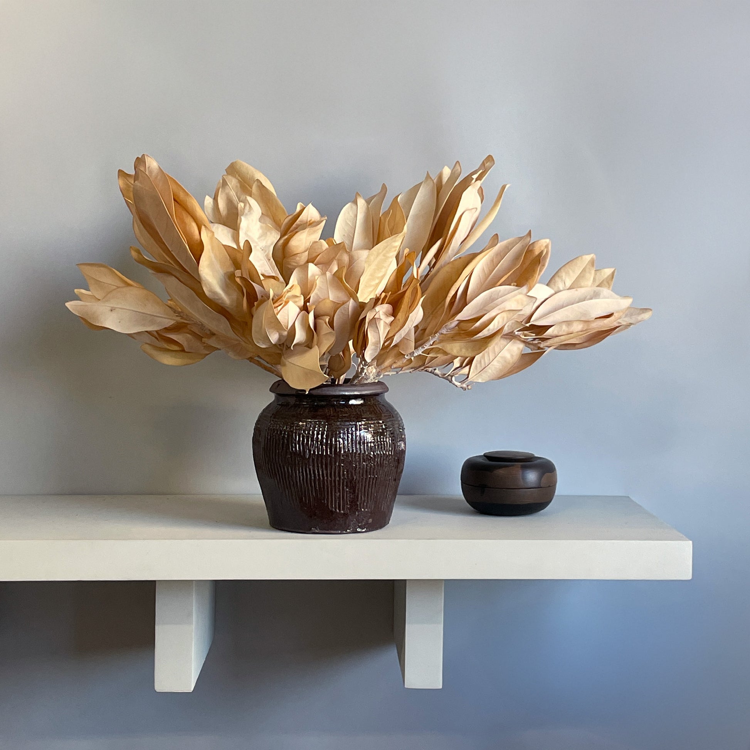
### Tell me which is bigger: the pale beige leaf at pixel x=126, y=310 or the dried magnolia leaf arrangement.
the dried magnolia leaf arrangement

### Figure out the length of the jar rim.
0.13 m

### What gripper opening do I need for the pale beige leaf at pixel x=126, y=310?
0.05 m

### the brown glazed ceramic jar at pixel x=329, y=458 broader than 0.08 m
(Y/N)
Y

